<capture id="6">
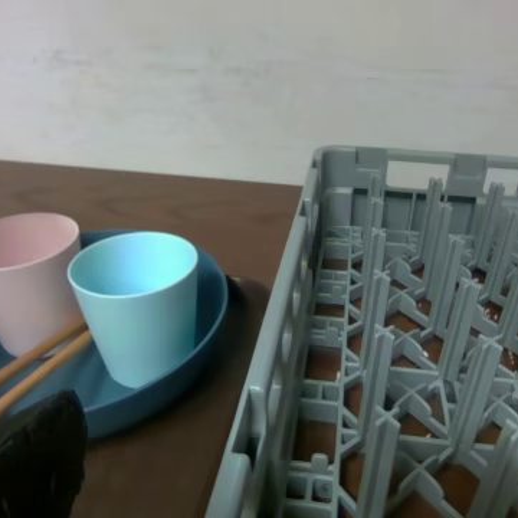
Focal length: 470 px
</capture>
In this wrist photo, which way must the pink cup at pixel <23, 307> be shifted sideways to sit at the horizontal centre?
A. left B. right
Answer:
B
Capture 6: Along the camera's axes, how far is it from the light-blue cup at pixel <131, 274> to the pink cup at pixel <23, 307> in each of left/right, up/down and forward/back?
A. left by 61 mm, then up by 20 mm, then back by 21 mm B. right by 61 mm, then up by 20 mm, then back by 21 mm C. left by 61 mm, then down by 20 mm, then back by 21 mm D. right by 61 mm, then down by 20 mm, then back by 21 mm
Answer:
C
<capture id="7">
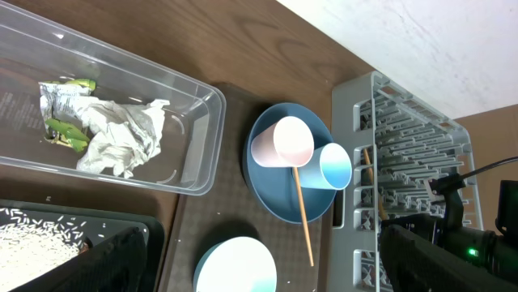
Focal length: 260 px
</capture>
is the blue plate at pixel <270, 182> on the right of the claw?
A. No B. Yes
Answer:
B
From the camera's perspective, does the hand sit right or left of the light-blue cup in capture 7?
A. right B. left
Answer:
B
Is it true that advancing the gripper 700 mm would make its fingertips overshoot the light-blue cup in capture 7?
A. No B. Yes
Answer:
B
